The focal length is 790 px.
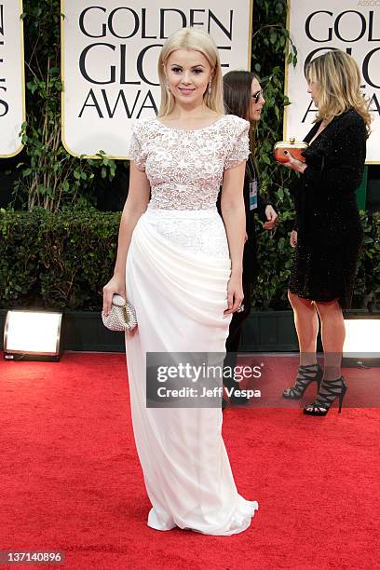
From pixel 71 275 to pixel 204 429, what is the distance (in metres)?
2.78

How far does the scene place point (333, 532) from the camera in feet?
9.11

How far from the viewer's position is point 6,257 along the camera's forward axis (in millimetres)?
5285

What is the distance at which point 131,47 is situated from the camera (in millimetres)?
5273

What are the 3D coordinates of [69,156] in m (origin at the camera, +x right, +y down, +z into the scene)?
(-0.86, -0.91, 5.61)

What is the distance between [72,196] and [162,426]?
3423 millimetres

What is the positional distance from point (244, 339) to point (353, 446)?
5.98ft

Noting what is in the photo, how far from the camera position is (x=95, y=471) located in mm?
3305

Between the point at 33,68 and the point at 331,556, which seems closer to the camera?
the point at 331,556

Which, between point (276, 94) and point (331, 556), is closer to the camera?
point (331, 556)

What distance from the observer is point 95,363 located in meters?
5.11

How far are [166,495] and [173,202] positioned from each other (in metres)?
1.01

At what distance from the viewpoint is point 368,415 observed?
413 centimetres

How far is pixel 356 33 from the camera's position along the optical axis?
5.23 meters

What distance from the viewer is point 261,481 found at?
323 centimetres

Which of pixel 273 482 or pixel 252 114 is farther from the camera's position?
pixel 252 114

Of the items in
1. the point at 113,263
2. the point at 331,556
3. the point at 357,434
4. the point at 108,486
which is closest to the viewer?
the point at 331,556

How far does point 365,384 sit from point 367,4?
250cm

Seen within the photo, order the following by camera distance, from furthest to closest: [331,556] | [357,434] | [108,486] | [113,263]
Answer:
1. [113,263]
2. [357,434]
3. [108,486]
4. [331,556]

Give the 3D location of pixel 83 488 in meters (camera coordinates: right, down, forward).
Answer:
(-0.42, 0.81, 3.13)

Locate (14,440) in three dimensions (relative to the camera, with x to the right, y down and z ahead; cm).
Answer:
(-82, 72, 366)

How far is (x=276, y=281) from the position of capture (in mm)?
5332

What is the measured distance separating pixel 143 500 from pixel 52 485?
0.39 meters
